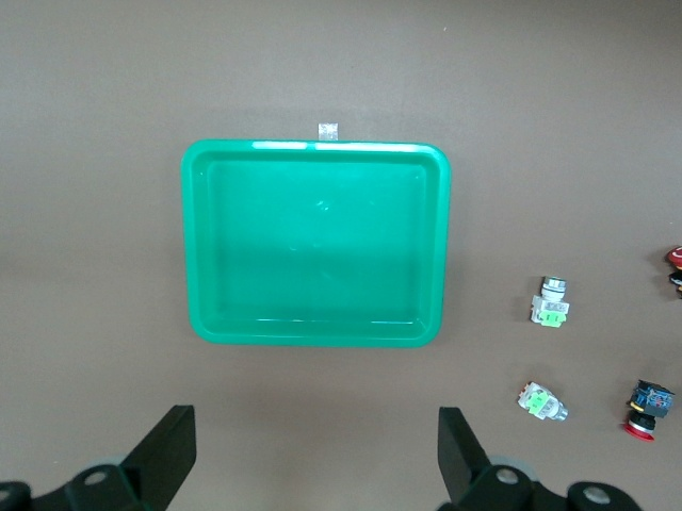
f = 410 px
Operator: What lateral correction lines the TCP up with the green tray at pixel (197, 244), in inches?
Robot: 7 left
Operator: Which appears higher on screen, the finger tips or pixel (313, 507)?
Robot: the finger tips
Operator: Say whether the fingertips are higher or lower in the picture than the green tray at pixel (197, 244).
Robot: lower
